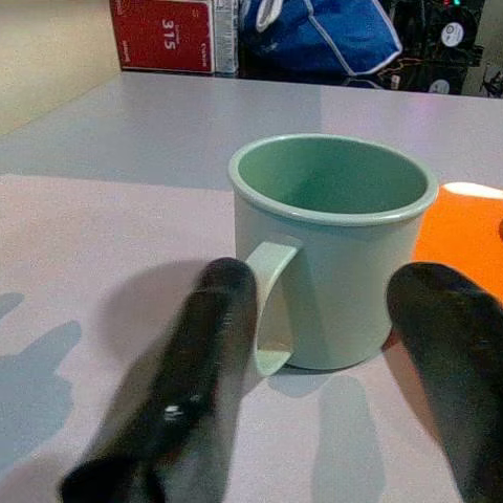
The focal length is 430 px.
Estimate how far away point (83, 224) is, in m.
0.279
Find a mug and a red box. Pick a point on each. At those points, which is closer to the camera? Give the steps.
Mug: at (313, 220), depth ≈ 13.8 cm
Red box: at (162, 36), depth ≈ 67.1 cm
Depths: 13.8 < 67.1
Answer: mug
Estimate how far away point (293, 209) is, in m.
0.141
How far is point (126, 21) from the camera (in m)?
0.661
